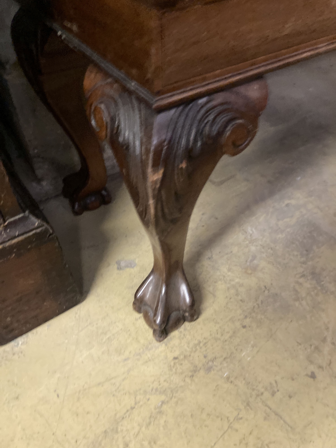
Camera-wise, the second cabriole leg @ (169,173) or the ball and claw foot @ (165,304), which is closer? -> second cabriole leg
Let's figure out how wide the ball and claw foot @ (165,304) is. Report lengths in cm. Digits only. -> 10.3
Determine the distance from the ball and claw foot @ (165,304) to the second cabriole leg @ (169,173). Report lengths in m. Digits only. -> 0.296
